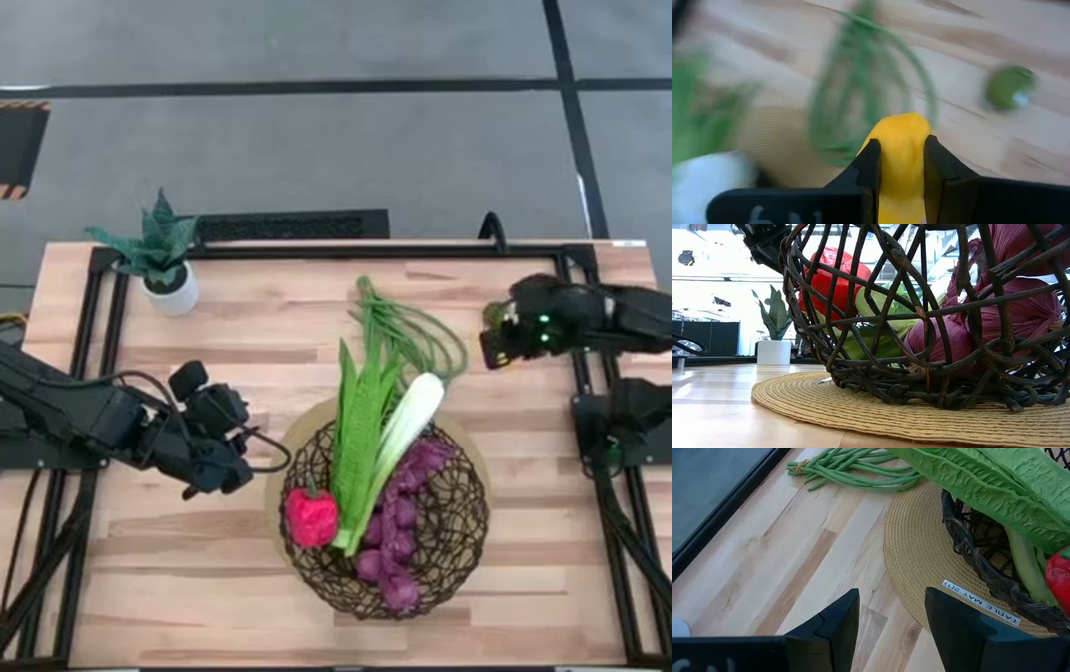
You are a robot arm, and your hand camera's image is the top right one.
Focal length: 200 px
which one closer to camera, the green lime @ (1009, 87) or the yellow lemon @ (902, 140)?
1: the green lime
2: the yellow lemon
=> 2: the yellow lemon
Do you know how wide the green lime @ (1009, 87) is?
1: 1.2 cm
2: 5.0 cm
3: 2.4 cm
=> 2: 5.0 cm
